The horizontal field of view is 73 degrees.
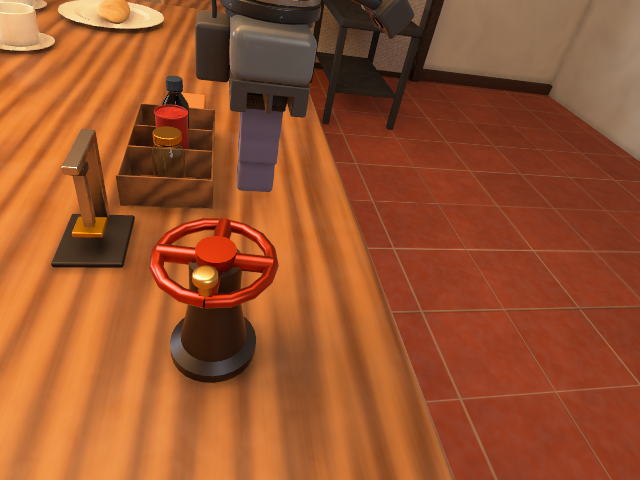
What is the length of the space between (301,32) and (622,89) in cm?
403.2

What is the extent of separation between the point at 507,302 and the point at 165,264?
1564mm

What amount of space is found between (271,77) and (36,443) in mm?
362

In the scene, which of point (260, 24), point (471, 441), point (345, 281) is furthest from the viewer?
point (471, 441)

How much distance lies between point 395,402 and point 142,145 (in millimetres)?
575

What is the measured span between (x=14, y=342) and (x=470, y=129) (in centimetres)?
315.6

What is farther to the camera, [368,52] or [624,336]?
[368,52]

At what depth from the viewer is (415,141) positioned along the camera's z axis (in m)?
2.805

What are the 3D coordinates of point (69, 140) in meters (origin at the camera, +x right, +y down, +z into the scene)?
(-0.425, -0.169, 0.733)

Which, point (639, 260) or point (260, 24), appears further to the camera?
point (639, 260)

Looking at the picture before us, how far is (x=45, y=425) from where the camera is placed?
38.1 centimetres

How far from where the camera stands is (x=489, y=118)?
3.360 metres

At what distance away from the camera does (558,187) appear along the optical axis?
264.7cm

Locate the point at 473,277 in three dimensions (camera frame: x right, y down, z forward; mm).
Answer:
(657, 160, 1850)

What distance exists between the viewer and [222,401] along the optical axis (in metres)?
0.426

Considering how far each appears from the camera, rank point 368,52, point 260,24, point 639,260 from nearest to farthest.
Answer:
point 260,24, point 639,260, point 368,52

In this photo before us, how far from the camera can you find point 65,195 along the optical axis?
2.043ft

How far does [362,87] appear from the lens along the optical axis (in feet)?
8.990

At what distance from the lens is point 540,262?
79.41 inches

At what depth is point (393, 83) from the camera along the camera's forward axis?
11.834 feet

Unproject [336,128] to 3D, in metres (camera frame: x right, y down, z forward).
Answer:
(0.105, -0.709, 2.752)

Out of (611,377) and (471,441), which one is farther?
(611,377)

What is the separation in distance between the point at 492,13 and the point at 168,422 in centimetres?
407.4
